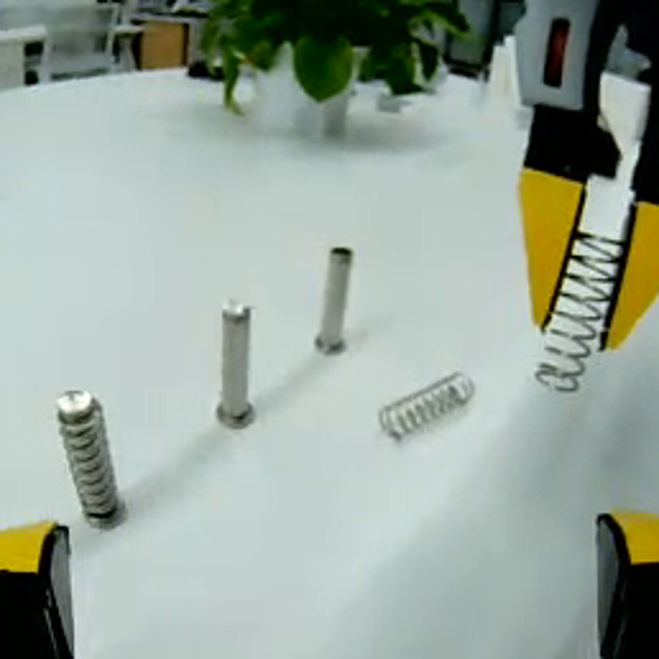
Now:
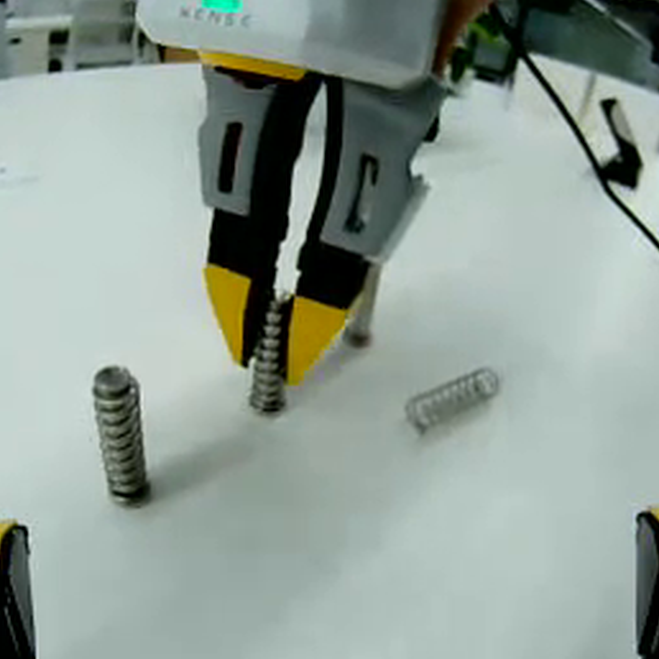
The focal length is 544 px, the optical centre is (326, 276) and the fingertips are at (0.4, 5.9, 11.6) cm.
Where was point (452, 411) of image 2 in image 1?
[427, 417]
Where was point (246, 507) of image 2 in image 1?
[221, 523]
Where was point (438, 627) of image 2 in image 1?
[416, 636]
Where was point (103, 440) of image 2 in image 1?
[72, 464]
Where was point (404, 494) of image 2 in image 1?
[381, 504]
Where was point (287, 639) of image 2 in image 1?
[265, 654]
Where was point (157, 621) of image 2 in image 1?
[135, 640]
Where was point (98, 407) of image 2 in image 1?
[64, 432]
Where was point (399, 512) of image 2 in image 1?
[377, 523]
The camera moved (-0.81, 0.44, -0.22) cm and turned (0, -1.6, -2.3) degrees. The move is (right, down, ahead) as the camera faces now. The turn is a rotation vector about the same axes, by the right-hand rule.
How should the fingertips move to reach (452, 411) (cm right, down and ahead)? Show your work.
Same point in image 1: (427, 417)
Lens distortion: too large to triangulate
Depth ≈ 25.3 cm
Right of the camera ≈ 6.1 cm
Down from the camera ≈ 6.5 cm
From the fingertips = (right, down, depth) - fingertips = (6.1, 6.5, 25.3) - (0.4, 5.9, 11.6) = (5.7, 0.6, 13.7) cm
Is that point where the fingertips would close? no
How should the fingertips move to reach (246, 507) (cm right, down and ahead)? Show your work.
Same point in image 1: (221, 523)
Lens distortion: too large to triangulate
Depth ≈ 19.1 cm
Right of the camera ≈ -3.0 cm
Down from the camera ≈ 8.7 cm
From the fingertips = (right, down, depth) - fingertips = (-3.0, 8.7, 19.1) - (0.4, 5.9, 11.6) = (-3.4, 2.8, 7.5) cm
Is that point where the fingertips would close? no
